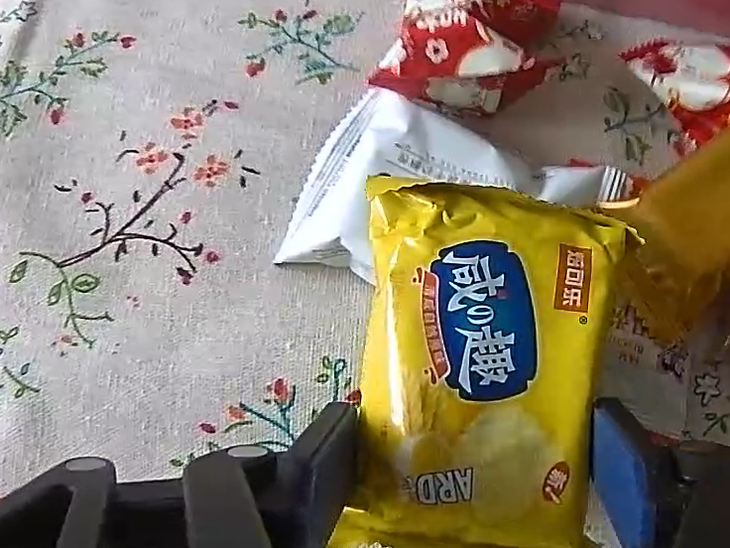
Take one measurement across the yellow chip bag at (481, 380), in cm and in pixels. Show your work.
True size ≈ 4.4 cm
Endpoints: (362, 368), (592, 392)
Apparent size = sqrt((592 - 362)^2 + (392 - 368)^2) = 231 px
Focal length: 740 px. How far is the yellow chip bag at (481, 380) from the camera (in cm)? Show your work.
Depth = focal length * true size / apparent size = 740 * 4.4 / 231 = 14.1 cm
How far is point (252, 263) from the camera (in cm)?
19.3
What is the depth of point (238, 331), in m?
0.184
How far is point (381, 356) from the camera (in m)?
0.136
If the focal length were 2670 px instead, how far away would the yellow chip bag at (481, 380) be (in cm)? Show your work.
Depth = focal length * true size / apparent size = 2670 * 4.4 / 231 = 50.9 cm
